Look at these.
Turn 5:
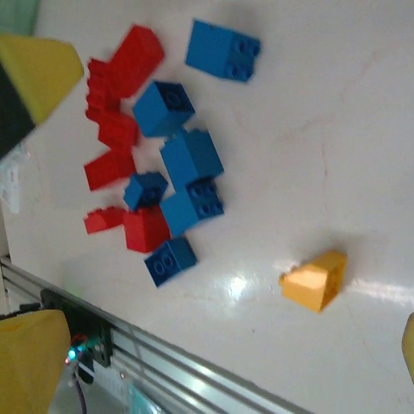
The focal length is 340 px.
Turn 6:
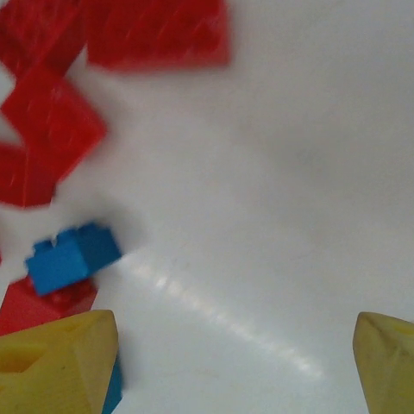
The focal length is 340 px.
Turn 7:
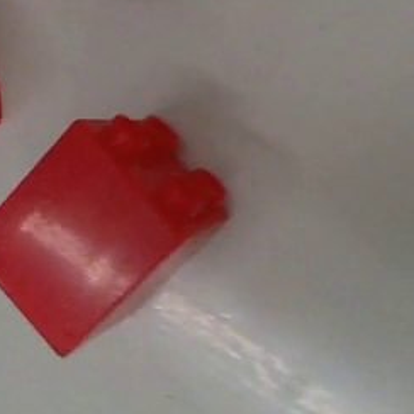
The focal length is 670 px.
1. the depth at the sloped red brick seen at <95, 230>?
13.0 cm.
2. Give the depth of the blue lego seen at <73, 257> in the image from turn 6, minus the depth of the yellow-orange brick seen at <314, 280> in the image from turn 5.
-5.5 cm.
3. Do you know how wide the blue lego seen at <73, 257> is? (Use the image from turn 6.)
2.5 cm.
